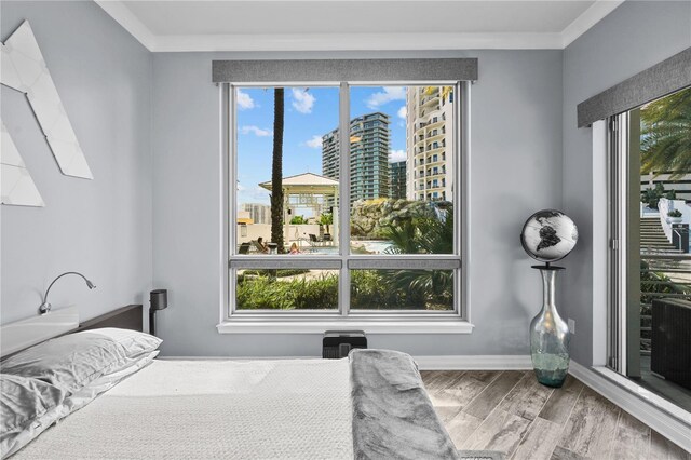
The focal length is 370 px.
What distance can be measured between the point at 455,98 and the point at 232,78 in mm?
1931

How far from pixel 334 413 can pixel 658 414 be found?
211cm

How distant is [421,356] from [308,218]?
5.12ft

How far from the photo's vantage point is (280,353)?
3.15 meters

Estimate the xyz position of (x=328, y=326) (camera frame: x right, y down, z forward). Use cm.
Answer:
(-14, 83, 314)

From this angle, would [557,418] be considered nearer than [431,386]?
Yes

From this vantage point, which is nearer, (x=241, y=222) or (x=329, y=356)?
(x=329, y=356)

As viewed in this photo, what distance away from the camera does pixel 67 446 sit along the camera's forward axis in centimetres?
121

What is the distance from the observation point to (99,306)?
252 centimetres

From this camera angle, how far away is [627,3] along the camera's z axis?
7.97ft

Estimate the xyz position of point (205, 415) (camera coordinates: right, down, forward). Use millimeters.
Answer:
(-535, 708, 1399)

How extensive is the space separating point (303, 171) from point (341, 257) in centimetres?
85

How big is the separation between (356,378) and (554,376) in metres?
1.89

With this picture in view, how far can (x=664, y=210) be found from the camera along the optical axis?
2426 mm

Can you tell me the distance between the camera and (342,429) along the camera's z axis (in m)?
1.30

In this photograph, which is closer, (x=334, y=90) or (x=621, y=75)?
(x=621, y=75)

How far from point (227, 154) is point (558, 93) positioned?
2906mm

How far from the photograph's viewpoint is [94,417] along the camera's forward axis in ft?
4.55

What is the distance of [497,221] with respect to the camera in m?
3.13

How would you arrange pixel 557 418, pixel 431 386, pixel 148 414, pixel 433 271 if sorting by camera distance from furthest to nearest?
pixel 433 271 → pixel 431 386 → pixel 557 418 → pixel 148 414

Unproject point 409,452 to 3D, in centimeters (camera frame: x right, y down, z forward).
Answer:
(20, 71, 117)

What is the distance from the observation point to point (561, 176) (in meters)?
3.13

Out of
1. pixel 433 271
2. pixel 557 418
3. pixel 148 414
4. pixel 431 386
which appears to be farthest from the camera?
pixel 433 271
